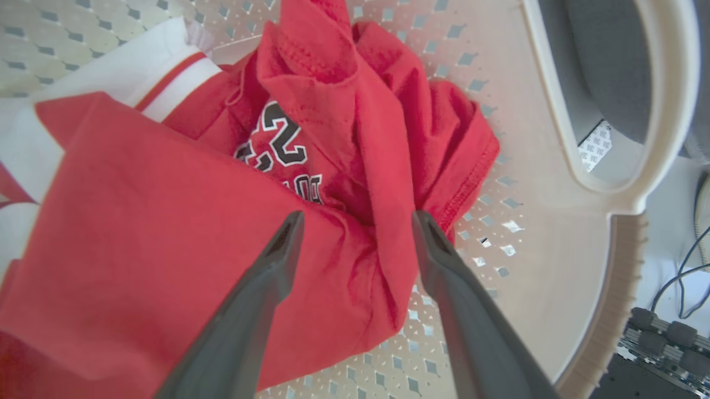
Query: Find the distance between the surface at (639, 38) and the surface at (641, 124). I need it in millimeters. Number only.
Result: 67
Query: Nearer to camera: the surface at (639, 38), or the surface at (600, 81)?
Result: surface at (639, 38)
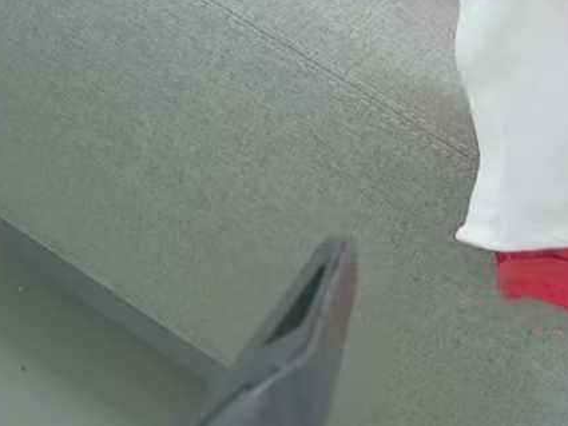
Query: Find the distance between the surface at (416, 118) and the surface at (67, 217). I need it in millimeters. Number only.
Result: 254
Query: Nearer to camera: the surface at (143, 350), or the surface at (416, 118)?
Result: surface at (416, 118)
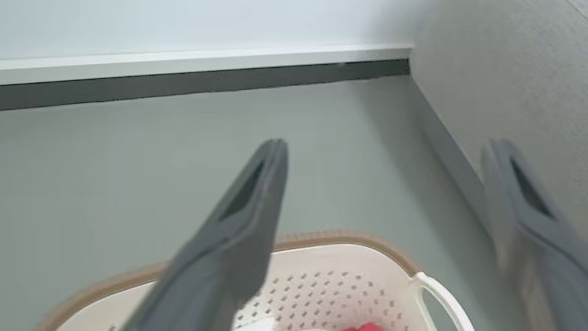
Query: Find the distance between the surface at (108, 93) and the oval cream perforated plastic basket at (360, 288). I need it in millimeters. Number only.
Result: 409
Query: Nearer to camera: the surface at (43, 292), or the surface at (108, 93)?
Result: surface at (43, 292)
